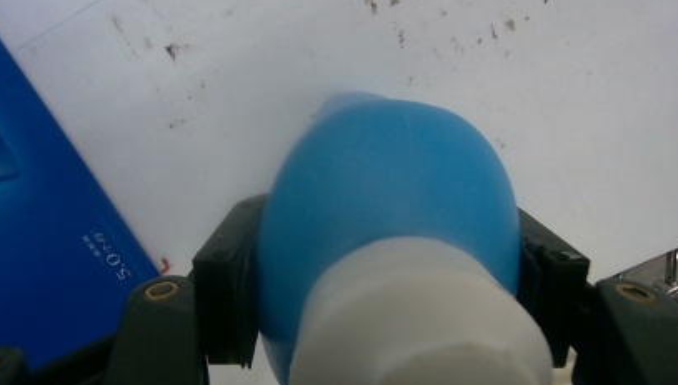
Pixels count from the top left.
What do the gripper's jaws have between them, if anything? A rounded blue object with a white top
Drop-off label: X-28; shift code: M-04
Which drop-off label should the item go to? The item should go to drop-off label X-28.
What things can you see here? A blue and white rounded object, a flat blue item with printing, black gripper jaws, a marked white surface
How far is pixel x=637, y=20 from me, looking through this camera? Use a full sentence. The distance between the camera and pixel x=637, y=20 comes out to 0.209 meters.
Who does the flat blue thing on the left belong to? I can't tell from the photo who owns it.
